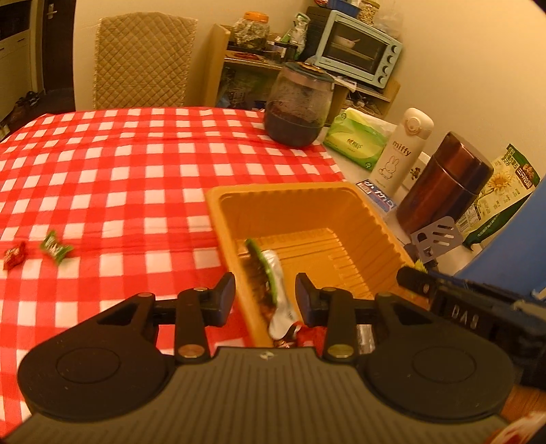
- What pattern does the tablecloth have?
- red and white checks
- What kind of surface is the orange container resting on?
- a cloth-covered table
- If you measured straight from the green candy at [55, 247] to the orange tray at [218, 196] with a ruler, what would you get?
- The straight-line distance between the green candy at [55, 247] and the orange tray at [218, 196] is 20.0 cm.
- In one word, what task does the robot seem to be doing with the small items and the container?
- sorting
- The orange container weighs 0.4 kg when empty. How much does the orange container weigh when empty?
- 0.4 kg
